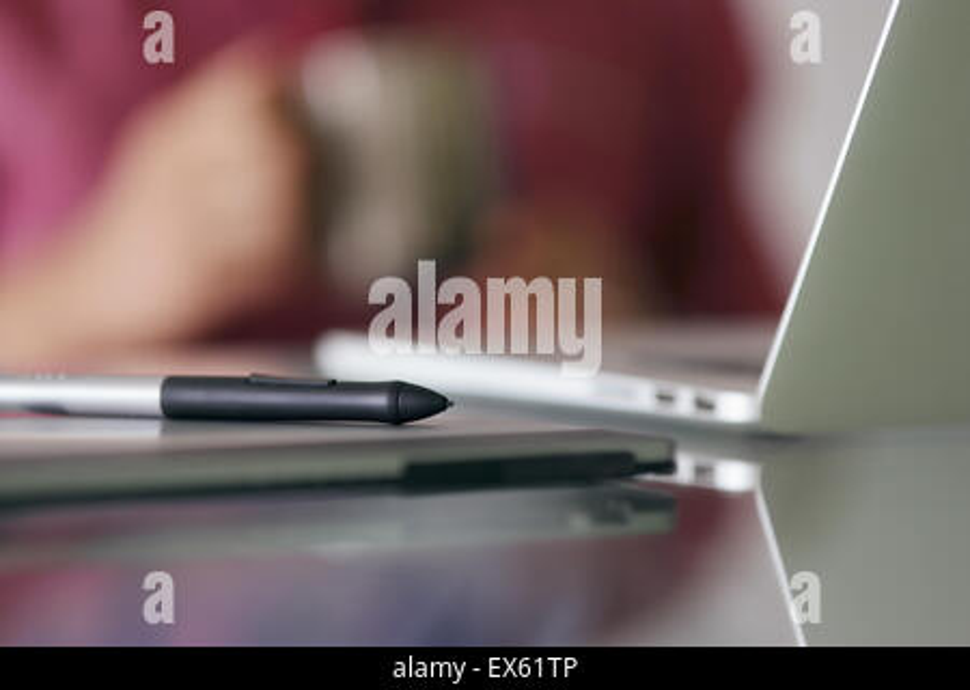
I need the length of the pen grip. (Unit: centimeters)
5.0cm
